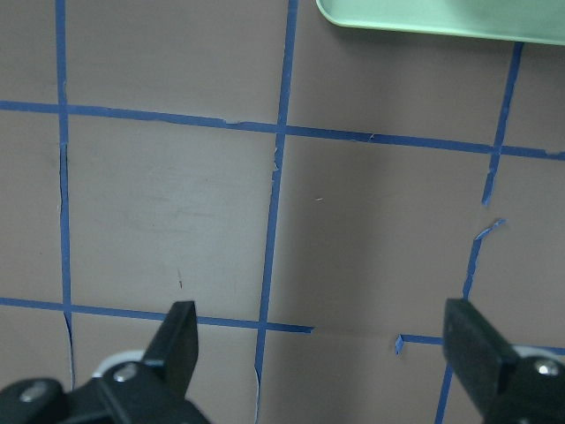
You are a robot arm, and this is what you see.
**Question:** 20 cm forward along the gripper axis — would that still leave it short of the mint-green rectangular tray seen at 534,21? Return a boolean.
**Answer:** True

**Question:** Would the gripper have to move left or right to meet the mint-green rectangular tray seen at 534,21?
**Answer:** Right.

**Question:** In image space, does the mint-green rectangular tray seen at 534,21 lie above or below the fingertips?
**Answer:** Above.

